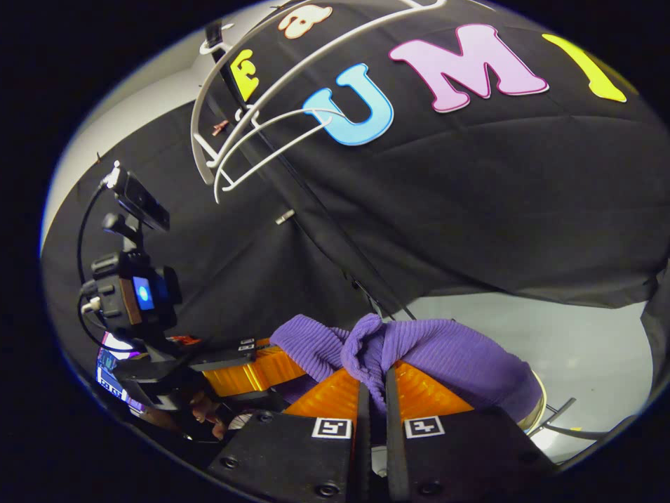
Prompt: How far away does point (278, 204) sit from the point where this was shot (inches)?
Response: 43.2in.

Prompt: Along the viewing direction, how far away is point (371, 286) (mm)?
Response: 830mm.

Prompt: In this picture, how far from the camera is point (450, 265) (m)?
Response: 0.715m.

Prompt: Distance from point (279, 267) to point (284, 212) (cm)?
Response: 31.0cm.

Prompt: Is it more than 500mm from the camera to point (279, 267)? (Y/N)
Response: Y.

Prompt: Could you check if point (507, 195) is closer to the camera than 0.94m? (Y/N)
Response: Y.

